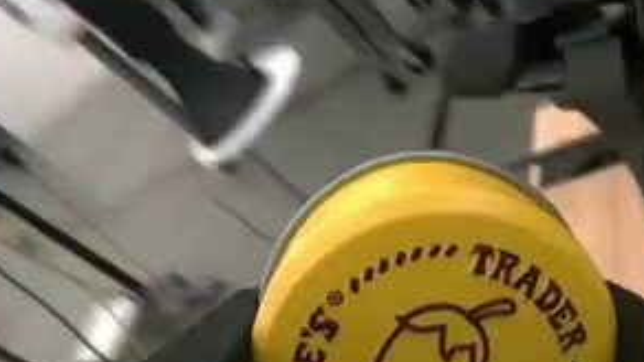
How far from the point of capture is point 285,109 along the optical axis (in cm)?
361.7

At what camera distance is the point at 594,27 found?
22.2 centimetres

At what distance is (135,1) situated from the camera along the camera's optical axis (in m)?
1.79

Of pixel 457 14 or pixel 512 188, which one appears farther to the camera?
pixel 457 14

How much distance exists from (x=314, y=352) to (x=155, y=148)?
4.47 m

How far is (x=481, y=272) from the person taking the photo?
0.08 m

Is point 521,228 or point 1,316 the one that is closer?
point 521,228

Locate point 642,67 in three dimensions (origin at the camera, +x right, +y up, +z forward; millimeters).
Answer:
(98, 35, 213)

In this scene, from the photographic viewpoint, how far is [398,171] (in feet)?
0.30

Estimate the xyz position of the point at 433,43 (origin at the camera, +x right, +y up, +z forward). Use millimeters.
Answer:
(465, 567, 2943)

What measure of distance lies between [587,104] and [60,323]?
3531 millimetres

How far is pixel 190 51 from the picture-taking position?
6.169 feet

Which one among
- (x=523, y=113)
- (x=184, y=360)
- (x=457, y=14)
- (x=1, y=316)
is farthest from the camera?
(x=1, y=316)

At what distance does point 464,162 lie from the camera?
96 millimetres

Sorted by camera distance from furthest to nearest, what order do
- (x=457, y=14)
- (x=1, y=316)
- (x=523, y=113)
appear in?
1. (x=1, y=316)
2. (x=457, y=14)
3. (x=523, y=113)

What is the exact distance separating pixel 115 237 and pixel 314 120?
1454mm

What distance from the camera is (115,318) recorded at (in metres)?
3.00

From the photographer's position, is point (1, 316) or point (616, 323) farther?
point (1, 316)

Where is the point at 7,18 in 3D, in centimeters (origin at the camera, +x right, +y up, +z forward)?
(-184.6, 95.4, 434.6)

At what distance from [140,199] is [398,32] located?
73.67 inches

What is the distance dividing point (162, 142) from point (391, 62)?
6.474 ft

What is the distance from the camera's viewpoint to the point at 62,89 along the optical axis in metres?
4.67
